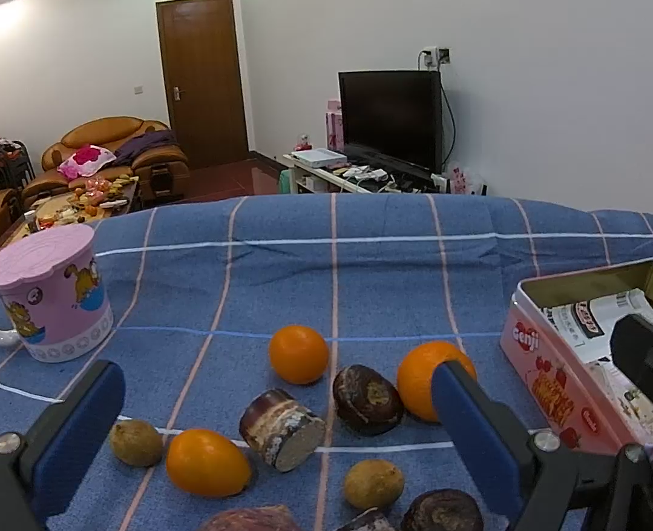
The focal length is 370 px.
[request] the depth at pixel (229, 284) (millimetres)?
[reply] approximately 306 mm
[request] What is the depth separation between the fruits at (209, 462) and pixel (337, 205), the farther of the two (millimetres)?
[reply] approximately 186 mm
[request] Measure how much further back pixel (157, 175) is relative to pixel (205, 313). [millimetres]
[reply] approximately 2587 mm
